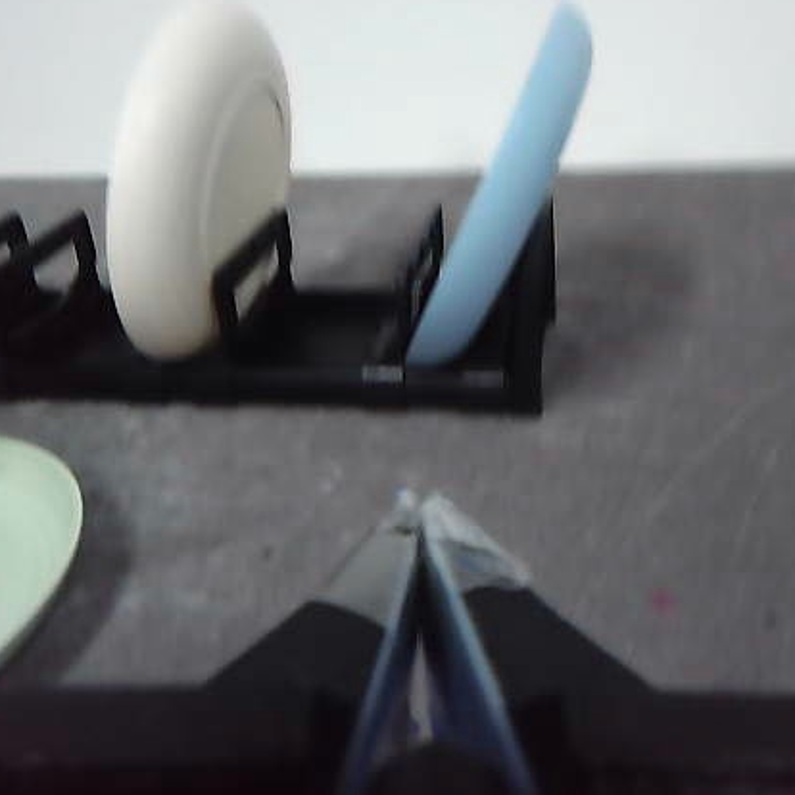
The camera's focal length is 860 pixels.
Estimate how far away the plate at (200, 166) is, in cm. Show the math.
Physical size ≈ 18.0 cm
Edge pixels: (163, 357), (234, 3)
Apparent size = √((234 - 163)² + (357 - 3)²) = 361 px
Depth = focal length · physical size / apparent size = 860 · 18.0 / 361 = 42.9 cm
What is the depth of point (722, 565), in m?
0.334
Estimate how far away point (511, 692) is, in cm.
7.9
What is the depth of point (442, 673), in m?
0.107
